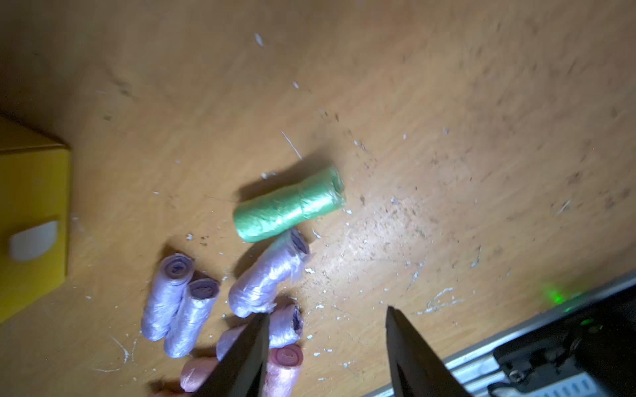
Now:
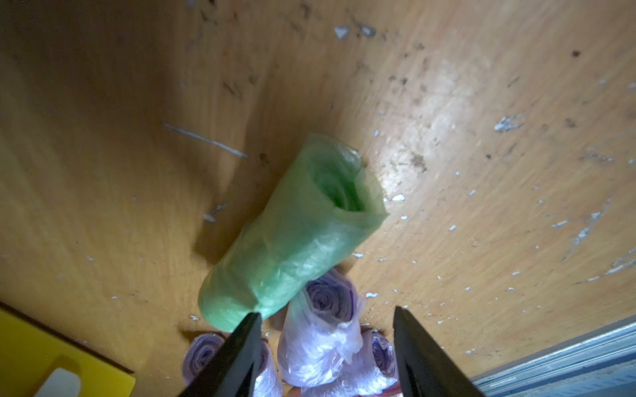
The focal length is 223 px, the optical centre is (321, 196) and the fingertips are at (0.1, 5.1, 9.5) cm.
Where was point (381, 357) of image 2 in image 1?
[296, 323]
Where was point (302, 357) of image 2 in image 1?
[264, 275]
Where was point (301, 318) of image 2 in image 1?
[282, 245]
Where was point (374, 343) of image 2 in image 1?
[294, 314]
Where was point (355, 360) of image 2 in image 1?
[279, 315]
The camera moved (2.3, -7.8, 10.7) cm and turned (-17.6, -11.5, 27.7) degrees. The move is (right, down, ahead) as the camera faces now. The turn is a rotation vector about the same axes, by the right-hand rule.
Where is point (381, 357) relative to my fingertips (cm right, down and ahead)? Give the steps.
Match in image 1: (296, 323)
Lens distortion: small
Without the rotation = (296, 323) rotated by (17.6, 11.5, -27.7) degrees = (381, 235)
Parallax in y = 235 - 357 = -122 px
Pixels from centre = 235 - 196 = 39 px
Depth = (focal length * move down - pixels from centre * move ahead) / parallax = (223 * (-7.8) - 39 * 10.7) / (-122) = (-1739.4 - 417.3) / (-122) = -2156.7 / (-122) = 17.7 cm
Right of the camera ≈ 4.7 cm
Down from the camera ≈ 12.0 cm
Offset = (right, down, depth) - fingertips = (4.7, 12.0, 17.7) - (0.1, 5.1, 9.5) = (4.6, 6.9, 8.2) cm
Between the fingers? no
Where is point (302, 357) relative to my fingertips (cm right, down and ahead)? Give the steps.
Match in image 1: (264, 275)
Lens distortion: small
Without the rotation = (264, 275) rotated by (17.6, 11.5, -27.7) degrees = (335, 211)
Parallax in y = 211 - 357 = -146 px
Pixels from centre = 211 - 196 = 15 px
Depth = (focal length * move down - pixels from centre * move ahead) / parallax = (223 * (-7.8) - 15 * 10.7) / (-146) = (-1739.4 - 160.5) / (-146) = -1899.9 / (-146) = 13.0 cm
Right of the camera ≈ -1.1 cm
Down from the camera ≈ 8.8 cm
Offset = (right, down, depth) - fingertips = (-1.1, 8.8, 13.0) - (0.1, 5.1, 9.5) = (-1.2, 3.7, 3.5) cm
Between the fingers? no
